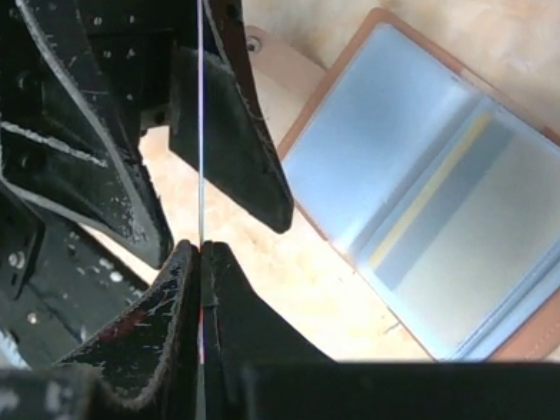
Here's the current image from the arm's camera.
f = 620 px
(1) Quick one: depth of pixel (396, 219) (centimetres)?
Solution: 28.3 centimetres
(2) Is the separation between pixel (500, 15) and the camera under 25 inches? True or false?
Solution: true
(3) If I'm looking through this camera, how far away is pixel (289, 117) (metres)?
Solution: 0.334 metres
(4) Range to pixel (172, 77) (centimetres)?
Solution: 24.1 centimetres
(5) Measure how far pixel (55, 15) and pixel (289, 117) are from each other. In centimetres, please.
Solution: 17.0 centimetres
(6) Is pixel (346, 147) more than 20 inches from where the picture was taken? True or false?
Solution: false
